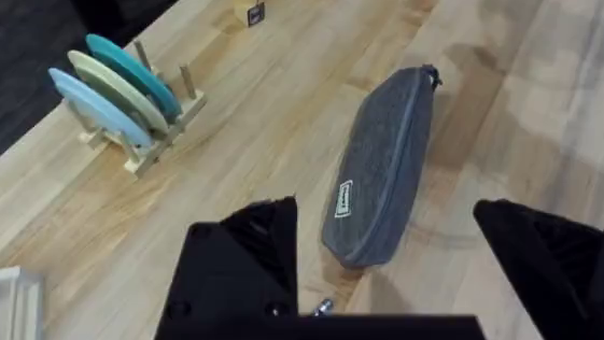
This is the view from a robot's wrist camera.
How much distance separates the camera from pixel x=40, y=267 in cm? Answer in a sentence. The estimated depth of pixel x=40, y=267 from the camera is 38.1 cm.
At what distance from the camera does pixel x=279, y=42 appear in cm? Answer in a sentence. The range from the camera to pixel x=279, y=42 is 54.1 cm.
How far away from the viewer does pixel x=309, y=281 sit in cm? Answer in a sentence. The distance from the camera to pixel x=309, y=281 is 39.2 cm.
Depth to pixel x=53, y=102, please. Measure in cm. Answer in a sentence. In camera coordinates, pixel x=53, y=102 has a depth of 151.0 cm.
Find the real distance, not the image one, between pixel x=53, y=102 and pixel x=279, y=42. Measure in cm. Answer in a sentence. The distance separating pixel x=53, y=102 and pixel x=279, y=42 is roughly 134.5 cm.
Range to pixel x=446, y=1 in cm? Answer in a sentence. Pixel x=446, y=1 sits 60.2 cm from the camera.
